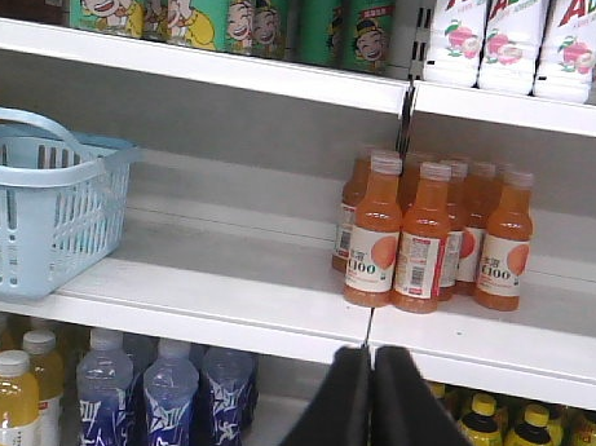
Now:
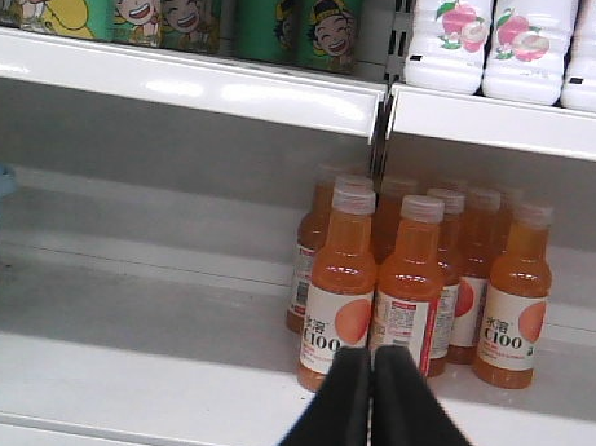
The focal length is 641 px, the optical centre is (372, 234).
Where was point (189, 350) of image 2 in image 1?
[263, 277]
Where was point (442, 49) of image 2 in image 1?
[449, 57]
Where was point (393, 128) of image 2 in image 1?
[415, 109]
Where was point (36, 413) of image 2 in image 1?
[169, 305]
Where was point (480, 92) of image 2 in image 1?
[476, 86]
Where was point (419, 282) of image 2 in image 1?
[432, 225]
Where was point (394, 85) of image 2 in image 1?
[416, 81]
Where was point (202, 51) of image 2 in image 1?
[276, 57]
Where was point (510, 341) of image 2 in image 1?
[500, 274]
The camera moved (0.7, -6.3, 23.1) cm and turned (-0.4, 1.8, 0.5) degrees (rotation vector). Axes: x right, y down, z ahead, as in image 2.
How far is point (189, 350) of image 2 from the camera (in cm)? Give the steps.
Same point in image 1: (263, 277)
Lens distortion: small
With the camera's turn undone = (263, 277) rotated by (0.4, -1.8, -0.5) degrees = (243, 274)
Parallax in y = 274 - 350 = -76 px
Pixels from centre = 274 - 234 = 40 px
Depth = (focal length * move down - pixels from centre * move ahead) / parallax = (641 * (-6.3) - 40 * 23.1) / (-76) = (-4038.3 - 924) / (-76) = -4962.3 / (-76) = 65.3 cm
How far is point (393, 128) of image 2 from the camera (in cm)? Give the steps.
Same point in image 1: (415, 109)
Lens distortion: small
With the camera's turn undone = (415, 109) rotated by (0.4, -1.8, -0.5) degrees = (394, 104)
Parallax in y = 104 - 128 = -24 px
Pixels from centre = 104 - 234 = -130 px
Depth = (focal length * move down - pixels from centre * move ahead) / parallax = (641 * (-6.3) - (-130) * 23.1) / (-24) = (-4038.3 - (-3003)) / (-24) = -1035.3 / (-24) = 43.1 cm
